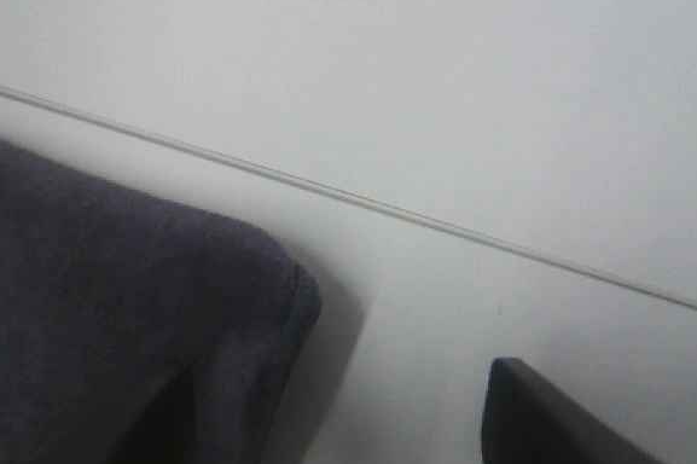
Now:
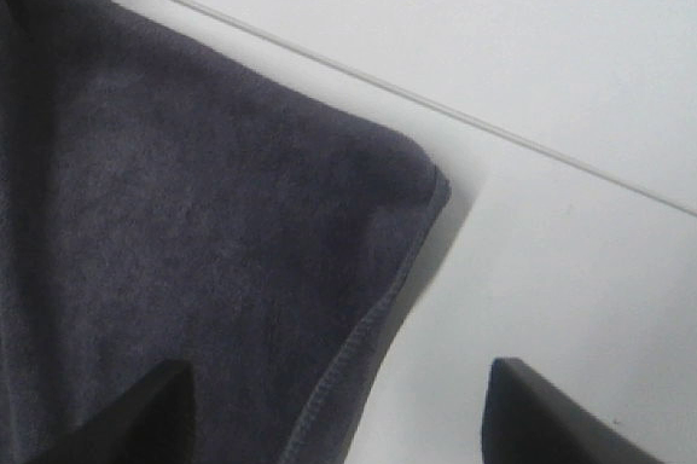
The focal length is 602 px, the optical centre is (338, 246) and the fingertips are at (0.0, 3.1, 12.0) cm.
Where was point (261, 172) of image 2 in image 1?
[58, 300]
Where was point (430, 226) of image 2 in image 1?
[294, 359]
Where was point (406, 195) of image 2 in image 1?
[260, 314]
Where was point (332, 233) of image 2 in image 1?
[164, 382]
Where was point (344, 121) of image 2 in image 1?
[170, 216]
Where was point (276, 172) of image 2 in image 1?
[77, 298]
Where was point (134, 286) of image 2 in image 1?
out of view
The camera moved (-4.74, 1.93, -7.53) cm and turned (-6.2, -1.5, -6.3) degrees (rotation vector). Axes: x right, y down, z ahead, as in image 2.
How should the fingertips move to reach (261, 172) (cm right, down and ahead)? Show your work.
Same point in image 1: (58, 300)
Lens distortion: small
With the camera's turn undone = (58, 300) rotated by (6.2, 1.5, 6.3) degrees = (77, 205)
Disparity in x = 77 − 261 = -184 px
Pixels from centre = 77 − 338 = -261 px
Depth = (focal length × move right − pixels from centre × move ahead) ÷ disparity = (602 × (-4.74) − (-261) × (-7.53)) ÷ (-184) = (-2853.48 − 1965.33) ÷ (-184) = -4818.81 ÷ (-184) = 26.2 cm
Right of the camera = (x − centre x) × depth ÷ focal length = (261 − 338) × 26.2 ÷ 602 = -3.4 cm
Down from the camera = (y − centre y) × depth ÷ focal length = (172 − 246) × 26.2 ÷ 602 = -3.2 cm
Offset = (right, down, depth) − fingertips = (-3.4, -3.2, 26.2) − (0.0, 3.1, 12.0) = (-3.4, -6.3, 14.2) cm
If I closed now, would that point be between the fingertips? no
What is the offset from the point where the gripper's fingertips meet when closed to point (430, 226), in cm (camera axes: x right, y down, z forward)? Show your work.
Same point in image 1: (294, 359)
Lens distortion: small
With the camera's turn undone = (294, 359) rotated by (6.2, 1.5, 6.3) degrees = (302, 288)
Disparity in x = 302 − 430 = -128 px
Pixels from centre = 302 − 338 = -36 px
Depth = (focal length × move right − pixels from centre × move ahead) ÷ disparity = (602 × (-4.74) − (-36) × (-7.53)) ÷ (-128) = (-2853.48 − 271.08) ÷ (-128) = -3124.56 ÷ (-128) = 24.4 cm
Right of the camera = (x − centre x) × depth ÷ focal length = (430 − 338) × 24.4 ÷ 602 = 3.7 cm
Down from the camera = (y − centre y) × depth ÷ focal length = (226 − 246) × 24.4 ÷ 602 = -0.8 cm
Offset = (right, down, depth) − fingertips = (3.7, -0.8, 24.4) − (0.0, 3.1, 12.0) = (3.7, -3.9, 12.4) cm
If I closed now, would that point be between the fingertips? no
